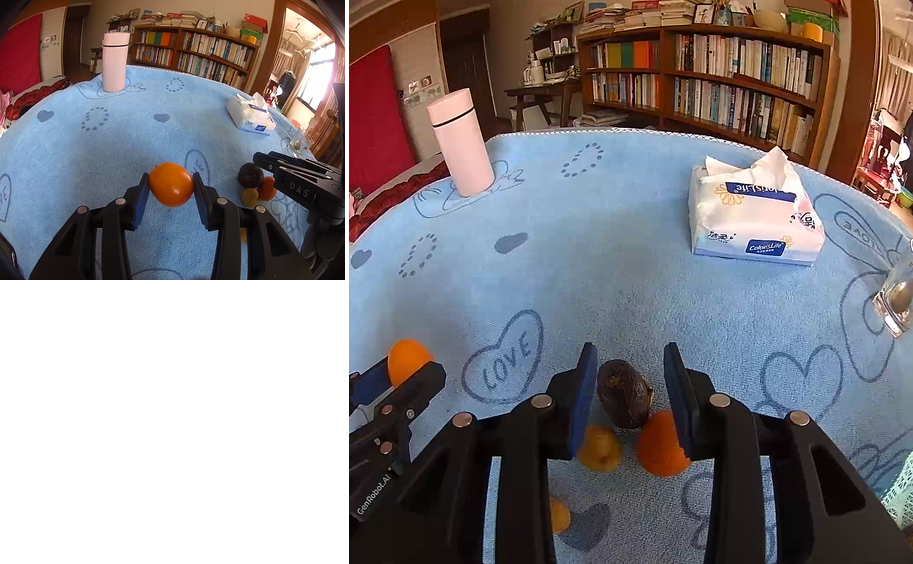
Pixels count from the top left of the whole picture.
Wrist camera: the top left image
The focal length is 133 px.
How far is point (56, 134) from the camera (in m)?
0.15
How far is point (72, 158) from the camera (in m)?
0.15
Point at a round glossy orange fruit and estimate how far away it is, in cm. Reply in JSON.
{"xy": [170, 184], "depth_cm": 10.0}
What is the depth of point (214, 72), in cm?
114.4
